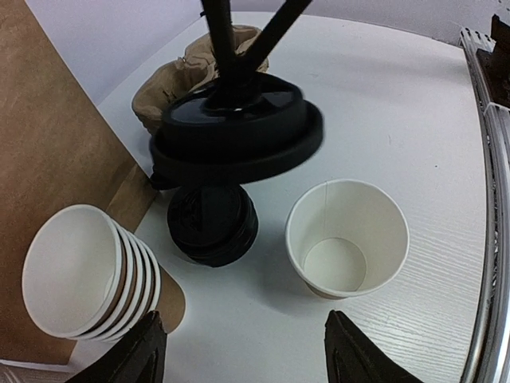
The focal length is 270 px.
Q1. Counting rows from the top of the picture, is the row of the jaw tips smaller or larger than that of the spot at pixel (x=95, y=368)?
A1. The row number is smaller for the jaw tips.

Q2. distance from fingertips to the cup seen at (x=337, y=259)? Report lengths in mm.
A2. Distance is 184 millimeters.

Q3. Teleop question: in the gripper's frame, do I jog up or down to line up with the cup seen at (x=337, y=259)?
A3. Shift down.

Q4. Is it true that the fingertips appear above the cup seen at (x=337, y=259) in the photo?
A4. No.

